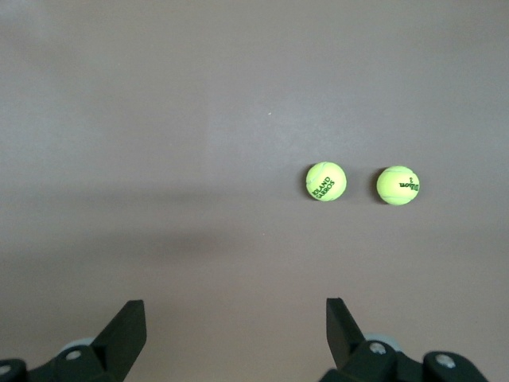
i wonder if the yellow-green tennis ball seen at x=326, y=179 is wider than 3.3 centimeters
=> Yes
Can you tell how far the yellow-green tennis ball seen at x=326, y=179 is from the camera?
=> 51.0 centimeters
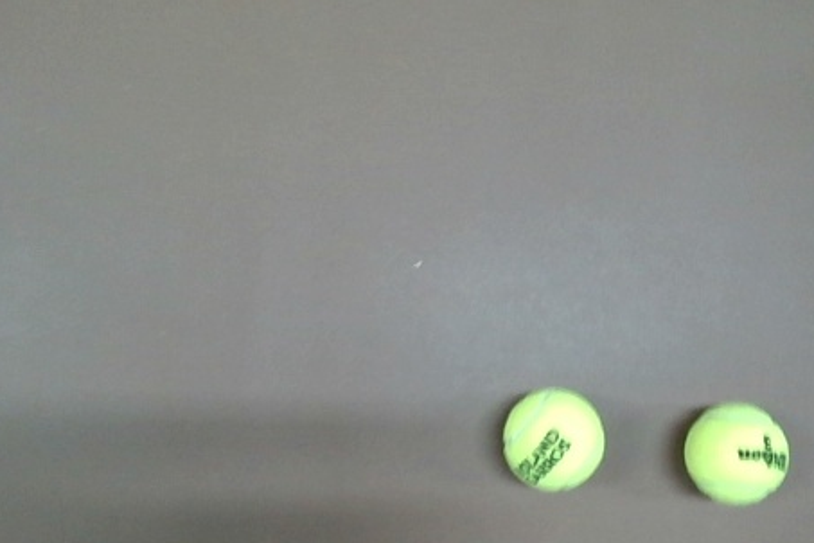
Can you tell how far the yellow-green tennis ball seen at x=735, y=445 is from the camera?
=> 45.6 centimeters
